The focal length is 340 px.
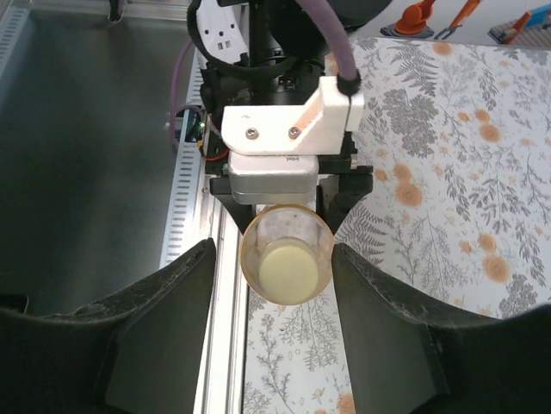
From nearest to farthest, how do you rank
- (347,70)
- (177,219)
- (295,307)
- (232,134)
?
(347,70) < (232,134) < (295,307) < (177,219)

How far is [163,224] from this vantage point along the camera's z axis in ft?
1.696

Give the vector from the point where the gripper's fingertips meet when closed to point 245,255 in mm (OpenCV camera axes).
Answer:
(-17, 10, 51)

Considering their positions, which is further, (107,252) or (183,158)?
(183,158)

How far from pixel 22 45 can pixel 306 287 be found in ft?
2.517

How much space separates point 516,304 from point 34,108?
0.847 m

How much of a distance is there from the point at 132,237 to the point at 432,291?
456mm

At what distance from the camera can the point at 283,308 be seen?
0.479 m

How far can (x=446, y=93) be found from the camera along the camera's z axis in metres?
0.659

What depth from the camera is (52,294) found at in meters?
0.465

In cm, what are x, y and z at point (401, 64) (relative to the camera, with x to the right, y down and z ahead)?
(25.3, -28.7, 68.3)

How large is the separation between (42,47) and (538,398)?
835 mm

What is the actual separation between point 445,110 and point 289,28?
541mm

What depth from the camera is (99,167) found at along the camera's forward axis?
548 mm

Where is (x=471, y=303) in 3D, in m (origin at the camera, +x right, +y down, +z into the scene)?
(0.288, 0.144, 0.498)

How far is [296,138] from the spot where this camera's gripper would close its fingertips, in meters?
0.051

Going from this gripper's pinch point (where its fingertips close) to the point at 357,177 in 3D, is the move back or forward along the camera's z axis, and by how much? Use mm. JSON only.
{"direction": "forward", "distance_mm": 62}

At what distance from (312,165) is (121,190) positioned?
18.20 inches

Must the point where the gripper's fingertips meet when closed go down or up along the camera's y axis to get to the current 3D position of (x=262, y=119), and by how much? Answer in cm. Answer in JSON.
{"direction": "up", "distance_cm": 6.1}

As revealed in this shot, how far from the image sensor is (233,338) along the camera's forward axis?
1.505ft

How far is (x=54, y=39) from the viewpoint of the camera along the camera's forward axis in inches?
25.62

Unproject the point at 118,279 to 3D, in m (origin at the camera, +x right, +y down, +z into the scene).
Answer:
(-0.226, 0.104, 0.480)

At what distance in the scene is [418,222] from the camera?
0.544m

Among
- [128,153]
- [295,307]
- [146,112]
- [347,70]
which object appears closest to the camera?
[347,70]

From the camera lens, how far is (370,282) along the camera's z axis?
9.8 centimetres

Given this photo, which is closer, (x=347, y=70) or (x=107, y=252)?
(x=347, y=70)
